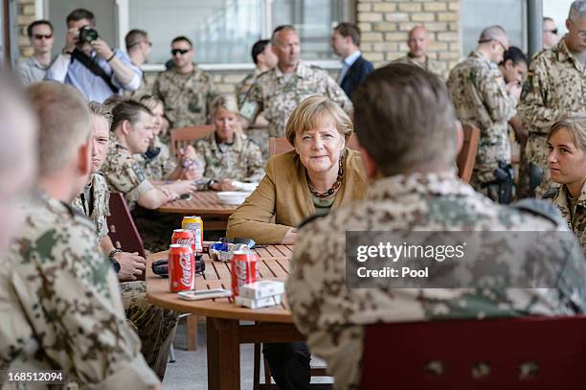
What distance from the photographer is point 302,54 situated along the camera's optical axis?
11156mm

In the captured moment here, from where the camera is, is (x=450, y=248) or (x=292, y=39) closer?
(x=450, y=248)

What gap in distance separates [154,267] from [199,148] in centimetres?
361

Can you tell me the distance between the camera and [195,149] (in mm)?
6590

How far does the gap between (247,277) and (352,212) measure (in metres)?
0.79

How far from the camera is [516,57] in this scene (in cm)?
895

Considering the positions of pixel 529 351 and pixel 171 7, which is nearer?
pixel 529 351

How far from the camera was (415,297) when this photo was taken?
1.74 metres

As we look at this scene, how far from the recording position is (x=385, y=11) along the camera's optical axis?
34.3ft

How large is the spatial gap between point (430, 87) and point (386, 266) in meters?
0.35

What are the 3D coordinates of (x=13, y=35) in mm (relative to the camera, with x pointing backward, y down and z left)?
(-9156, -1496, 2627)

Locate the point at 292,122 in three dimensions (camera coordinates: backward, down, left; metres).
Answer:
(-3.72, -0.28, 0.00)

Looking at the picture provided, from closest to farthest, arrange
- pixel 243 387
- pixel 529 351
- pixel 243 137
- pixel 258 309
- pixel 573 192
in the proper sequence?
pixel 529 351, pixel 258 309, pixel 573 192, pixel 243 387, pixel 243 137

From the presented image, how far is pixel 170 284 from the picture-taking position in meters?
2.71

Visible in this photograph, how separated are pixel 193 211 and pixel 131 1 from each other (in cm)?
679

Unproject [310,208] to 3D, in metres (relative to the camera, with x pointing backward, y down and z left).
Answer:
(-3.66, 0.05, -0.07)

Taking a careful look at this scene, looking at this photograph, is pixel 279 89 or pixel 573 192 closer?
pixel 573 192

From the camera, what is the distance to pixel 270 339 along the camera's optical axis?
105 inches

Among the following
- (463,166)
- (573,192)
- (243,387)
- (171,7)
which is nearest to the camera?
(573,192)

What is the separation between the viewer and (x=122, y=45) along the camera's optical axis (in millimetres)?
10992

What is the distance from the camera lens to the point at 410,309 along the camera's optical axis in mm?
1737

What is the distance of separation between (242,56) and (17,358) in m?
9.52

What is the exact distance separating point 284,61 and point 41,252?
5.67 meters
